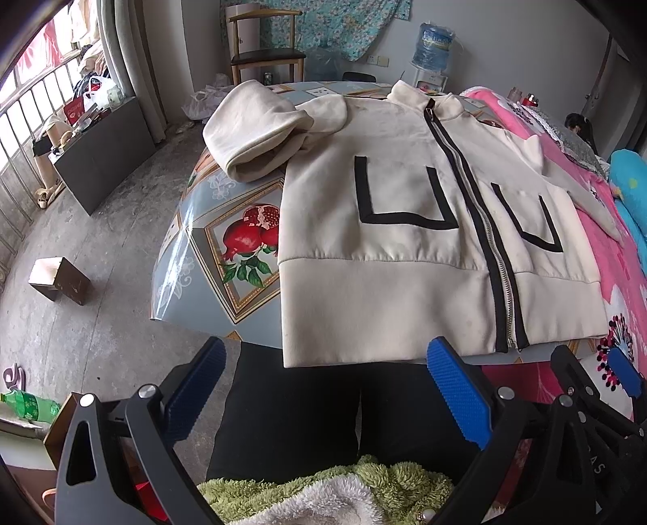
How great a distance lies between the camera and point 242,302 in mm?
217

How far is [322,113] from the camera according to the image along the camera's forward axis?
0.376m

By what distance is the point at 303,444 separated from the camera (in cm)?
20.3

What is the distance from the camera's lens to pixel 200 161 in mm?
356

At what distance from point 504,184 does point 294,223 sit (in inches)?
14.22

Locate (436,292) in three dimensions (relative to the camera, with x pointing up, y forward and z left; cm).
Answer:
(-1.9, 22.0, -10.7)

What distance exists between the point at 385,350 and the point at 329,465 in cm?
13.4

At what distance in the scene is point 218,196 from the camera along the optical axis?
28.0 cm

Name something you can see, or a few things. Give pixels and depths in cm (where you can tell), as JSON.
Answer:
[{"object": "cream zip-up jacket", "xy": [388, 259], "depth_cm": 23.5}, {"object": "wooden chair", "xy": [263, 45]}, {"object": "water dispenser", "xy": [433, 53]}, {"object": "round table", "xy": [194, 259], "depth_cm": 23.6}, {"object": "small box", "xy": [59, 279]}]

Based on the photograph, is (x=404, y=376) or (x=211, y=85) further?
(x=211, y=85)

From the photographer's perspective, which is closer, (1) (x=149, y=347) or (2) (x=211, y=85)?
(1) (x=149, y=347)

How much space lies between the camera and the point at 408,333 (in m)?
0.206

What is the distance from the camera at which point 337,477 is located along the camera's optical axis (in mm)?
153

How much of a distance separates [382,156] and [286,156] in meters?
0.135

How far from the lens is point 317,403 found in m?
0.239

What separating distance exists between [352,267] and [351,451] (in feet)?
0.654

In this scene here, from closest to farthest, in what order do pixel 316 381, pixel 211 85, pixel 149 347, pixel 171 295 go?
pixel 171 295 → pixel 316 381 → pixel 149 347 → pixel 211 85

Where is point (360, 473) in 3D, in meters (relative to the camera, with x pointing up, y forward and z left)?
(-0.166, 0.156, -0.030)
